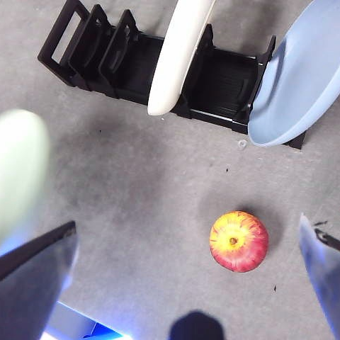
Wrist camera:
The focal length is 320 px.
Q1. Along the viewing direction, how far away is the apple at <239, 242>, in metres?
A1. That's 0.359 m.

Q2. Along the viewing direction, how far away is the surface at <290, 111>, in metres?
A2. That's 0.356 m.

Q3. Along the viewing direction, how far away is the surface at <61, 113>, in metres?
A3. That's 0.550 m.

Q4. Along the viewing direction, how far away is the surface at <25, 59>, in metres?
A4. That's 0.606 m.

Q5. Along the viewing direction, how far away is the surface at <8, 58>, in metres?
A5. That's 0.618 m.

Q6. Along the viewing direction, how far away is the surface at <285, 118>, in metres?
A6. That's 0.350 m.

